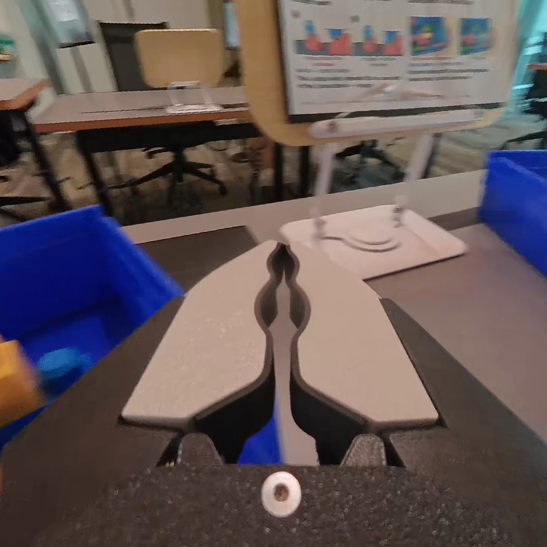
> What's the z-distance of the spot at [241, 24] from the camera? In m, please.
about 0.292 metres
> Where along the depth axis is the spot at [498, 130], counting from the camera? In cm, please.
about 388.6 centimetres
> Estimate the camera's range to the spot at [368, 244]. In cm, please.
about 44.4 centimetres
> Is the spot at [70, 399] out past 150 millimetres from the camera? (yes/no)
no
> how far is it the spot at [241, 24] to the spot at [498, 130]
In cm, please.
about 482.1 centimetres
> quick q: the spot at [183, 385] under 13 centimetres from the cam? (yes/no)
yes
